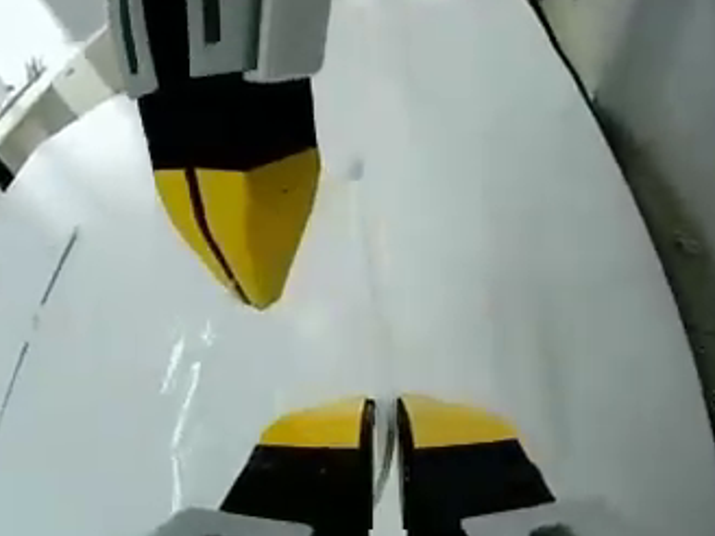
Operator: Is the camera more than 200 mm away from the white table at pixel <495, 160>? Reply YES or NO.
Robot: YES
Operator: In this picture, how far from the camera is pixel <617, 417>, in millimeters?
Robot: 168
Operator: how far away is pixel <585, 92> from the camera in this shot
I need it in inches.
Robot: 11.2
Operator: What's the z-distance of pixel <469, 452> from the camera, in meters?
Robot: 0.086
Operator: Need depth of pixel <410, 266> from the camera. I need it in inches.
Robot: 10.5
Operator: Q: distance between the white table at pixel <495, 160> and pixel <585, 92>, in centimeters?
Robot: 9.2
